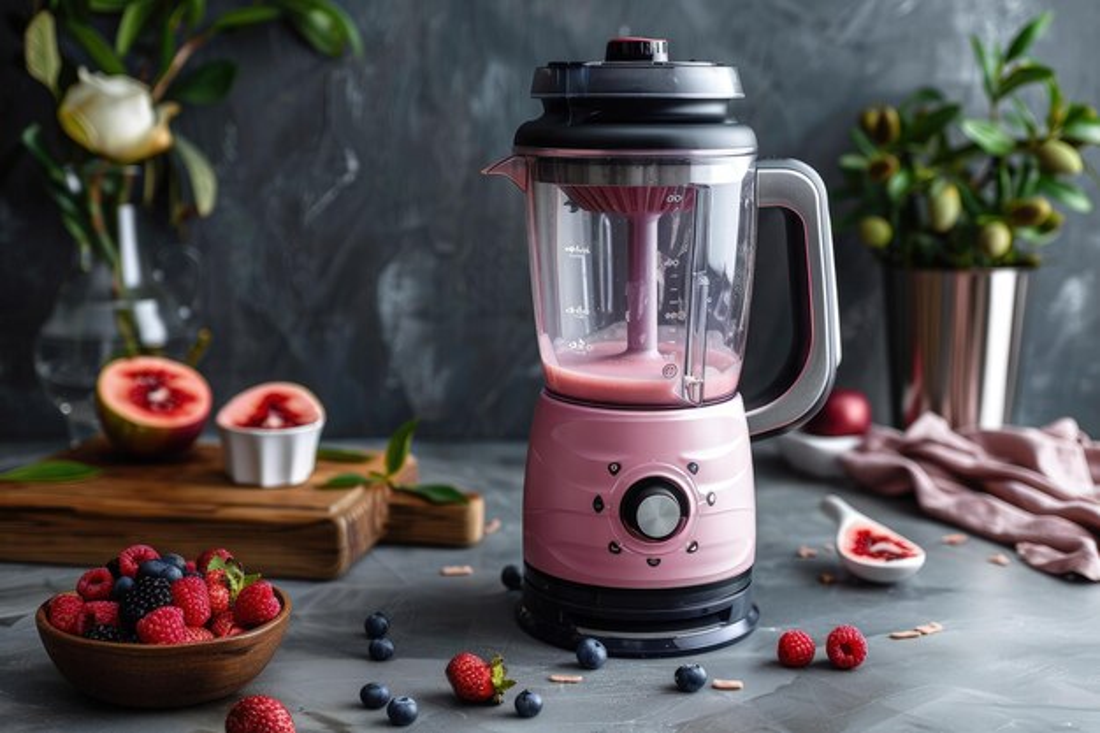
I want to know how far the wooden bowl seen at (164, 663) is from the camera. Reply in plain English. The wooden bowl seen at (164, 663) sits 1.297 meters from the camera.
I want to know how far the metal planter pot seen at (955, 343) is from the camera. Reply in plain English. The metal planter pot seen at (955, 343) sits 1.867 meters from the camera.
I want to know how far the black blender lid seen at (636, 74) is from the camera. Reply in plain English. The black blender lid seen at (636, 74) sits 1.353 meters from the camera.
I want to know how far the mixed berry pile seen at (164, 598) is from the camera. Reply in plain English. The mixed berry pile seen at (164, 598) sits 1.309 meters from the camera.
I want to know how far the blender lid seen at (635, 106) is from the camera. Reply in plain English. The blender lid seen at (635, 106) sits 1.367 meters from the camera.
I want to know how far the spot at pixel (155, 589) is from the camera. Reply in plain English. The spot at pixel (155, 589) sits 1.311 meters from the camera.
